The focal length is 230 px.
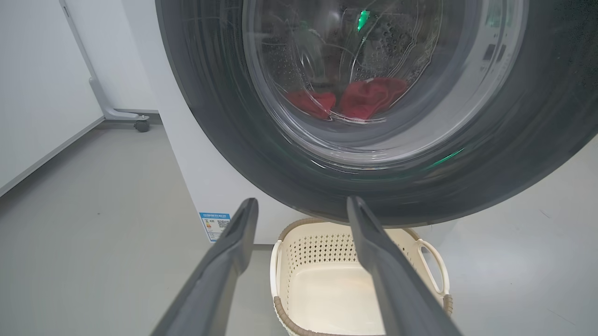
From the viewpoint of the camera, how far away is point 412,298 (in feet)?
0.188

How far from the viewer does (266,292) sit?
18.09 inches

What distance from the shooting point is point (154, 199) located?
659mm

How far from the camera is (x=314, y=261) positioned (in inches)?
19.43

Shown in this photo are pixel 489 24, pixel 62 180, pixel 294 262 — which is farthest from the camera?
pixel 62 180

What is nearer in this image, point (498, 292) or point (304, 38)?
point (304, 38)

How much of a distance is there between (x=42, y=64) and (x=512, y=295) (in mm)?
1445

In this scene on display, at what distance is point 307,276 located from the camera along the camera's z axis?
48.3 cm

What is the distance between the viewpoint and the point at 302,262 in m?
0.484

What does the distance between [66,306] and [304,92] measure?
2.003ft

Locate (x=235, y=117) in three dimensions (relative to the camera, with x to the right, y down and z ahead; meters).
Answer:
(-0.082, -0.064, 0.308)

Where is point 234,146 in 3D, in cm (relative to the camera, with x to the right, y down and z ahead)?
(-8.9, -2.6, 32.8)

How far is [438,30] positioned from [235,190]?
1.307 ft

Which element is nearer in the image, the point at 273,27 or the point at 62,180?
the point at 273,27

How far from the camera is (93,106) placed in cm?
92.8

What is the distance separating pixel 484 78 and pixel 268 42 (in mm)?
300

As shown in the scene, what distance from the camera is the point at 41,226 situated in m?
0.570

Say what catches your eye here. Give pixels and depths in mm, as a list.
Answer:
- red clothes (369, 95): 389 mm
- door (224, 140): 323 mm
